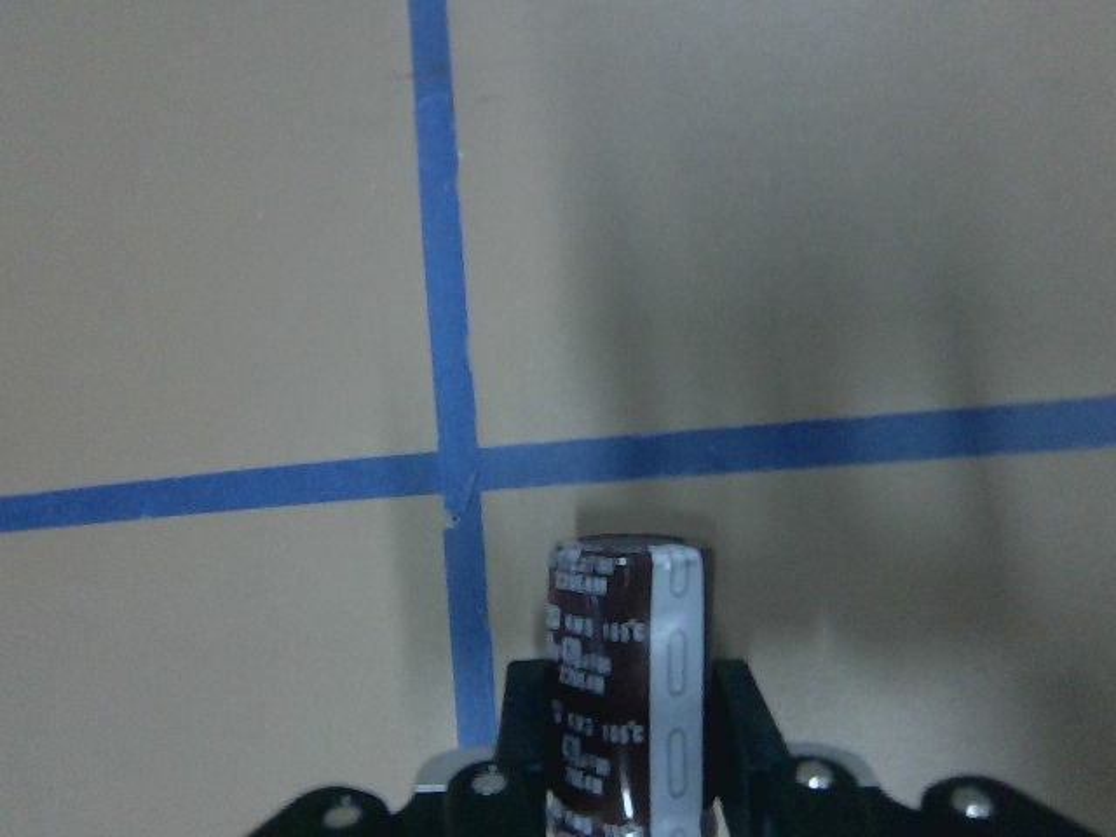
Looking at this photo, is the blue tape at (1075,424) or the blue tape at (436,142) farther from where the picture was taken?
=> The blue tape at (436,142).
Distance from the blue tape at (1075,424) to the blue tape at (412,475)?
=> 13.9 cm.
